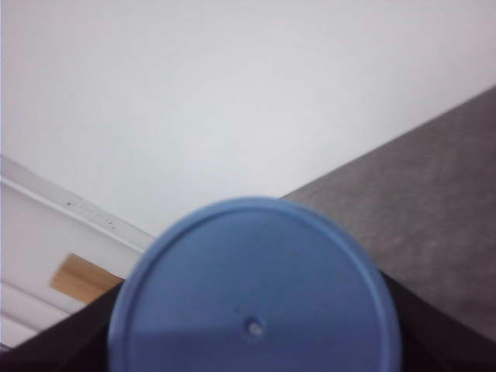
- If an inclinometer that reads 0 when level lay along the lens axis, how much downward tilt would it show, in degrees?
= 12
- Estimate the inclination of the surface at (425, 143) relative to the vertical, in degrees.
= 90
